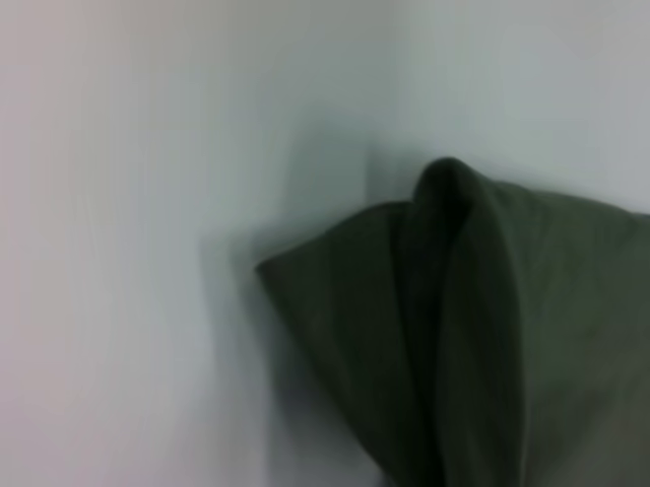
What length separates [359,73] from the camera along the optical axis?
0.22 meters

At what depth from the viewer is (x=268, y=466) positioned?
0.19 meters

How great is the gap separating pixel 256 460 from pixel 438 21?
18.2 centimetres

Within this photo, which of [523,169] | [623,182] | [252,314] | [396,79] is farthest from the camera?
[623,182]

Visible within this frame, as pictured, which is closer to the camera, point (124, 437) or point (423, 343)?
point (124, 437)

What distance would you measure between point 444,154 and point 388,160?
0.03 metres

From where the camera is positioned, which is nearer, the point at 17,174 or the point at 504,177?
the point at 17,174

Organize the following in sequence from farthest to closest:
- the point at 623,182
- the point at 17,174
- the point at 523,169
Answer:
the point at 623,182 → the point at 523,169 → the point at 17,174

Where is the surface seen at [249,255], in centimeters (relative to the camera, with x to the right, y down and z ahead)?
(-2.1, 0.2, 19.0)

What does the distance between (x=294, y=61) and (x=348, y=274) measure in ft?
0.24

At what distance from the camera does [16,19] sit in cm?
15.0

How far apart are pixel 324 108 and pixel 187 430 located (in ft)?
0.37

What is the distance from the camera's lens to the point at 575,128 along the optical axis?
0.32m

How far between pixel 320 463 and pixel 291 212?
83 millimetres

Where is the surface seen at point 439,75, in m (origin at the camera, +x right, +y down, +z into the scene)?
(0.049, -0.070, 0.251)

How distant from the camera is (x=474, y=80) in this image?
0.872 feet

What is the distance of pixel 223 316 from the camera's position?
0.600ft

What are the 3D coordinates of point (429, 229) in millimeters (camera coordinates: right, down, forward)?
(40, -6, 224)

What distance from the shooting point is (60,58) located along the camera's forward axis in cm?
15.6

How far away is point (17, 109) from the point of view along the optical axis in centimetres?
14.9

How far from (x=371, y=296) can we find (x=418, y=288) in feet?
0.07

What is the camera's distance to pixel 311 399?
20.2 cm

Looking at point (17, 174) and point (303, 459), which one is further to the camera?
point (303, 459)
